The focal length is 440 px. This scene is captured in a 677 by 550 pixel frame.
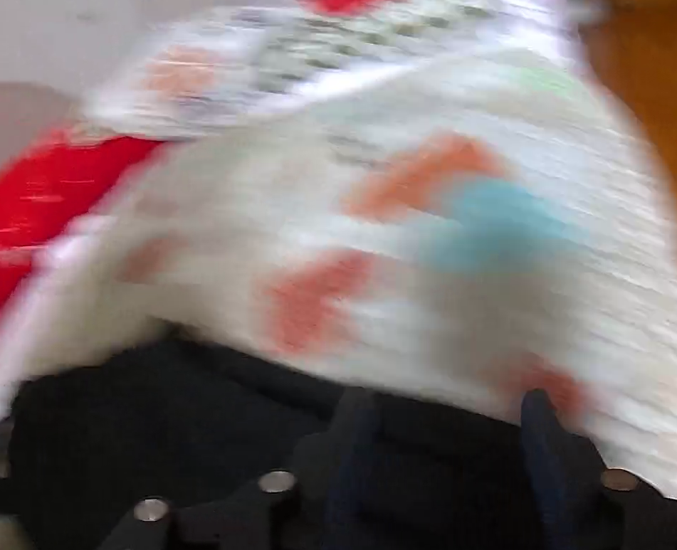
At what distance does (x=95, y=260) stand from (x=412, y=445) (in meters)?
0.587

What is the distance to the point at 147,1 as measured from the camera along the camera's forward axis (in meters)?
2.043

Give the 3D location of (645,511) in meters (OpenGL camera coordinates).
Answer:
(0.052, -0.043, -0.055)

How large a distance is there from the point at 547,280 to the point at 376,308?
0.330ft

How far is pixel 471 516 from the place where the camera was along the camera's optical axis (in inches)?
6.02

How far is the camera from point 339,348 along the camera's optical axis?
25.1cm

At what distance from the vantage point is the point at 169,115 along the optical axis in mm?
729

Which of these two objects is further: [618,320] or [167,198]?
[167,198]

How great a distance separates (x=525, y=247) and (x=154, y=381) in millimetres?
258

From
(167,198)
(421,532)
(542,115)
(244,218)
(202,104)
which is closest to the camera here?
(421,532)

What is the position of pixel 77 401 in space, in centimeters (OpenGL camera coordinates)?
(-22.8, -10.1, -31.2)

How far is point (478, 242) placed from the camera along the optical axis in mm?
256

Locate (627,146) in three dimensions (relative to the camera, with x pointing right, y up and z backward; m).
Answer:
(0.228, 0.108, -0.287)

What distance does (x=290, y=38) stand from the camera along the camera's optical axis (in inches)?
25.62

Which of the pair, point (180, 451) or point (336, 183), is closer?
point (180, 451)

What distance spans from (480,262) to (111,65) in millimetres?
2499

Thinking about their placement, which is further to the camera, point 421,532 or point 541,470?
point 421,532

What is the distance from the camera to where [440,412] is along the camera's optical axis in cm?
19.2

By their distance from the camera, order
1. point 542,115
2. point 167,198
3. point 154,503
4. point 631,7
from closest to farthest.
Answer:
point 154,503 → point 542,115 → point 167,198 → point 631,7

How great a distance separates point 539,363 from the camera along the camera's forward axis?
0.190m

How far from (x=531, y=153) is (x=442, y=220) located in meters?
0.095

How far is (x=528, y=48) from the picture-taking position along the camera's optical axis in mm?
500

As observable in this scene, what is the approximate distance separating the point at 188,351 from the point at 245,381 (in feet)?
0.193
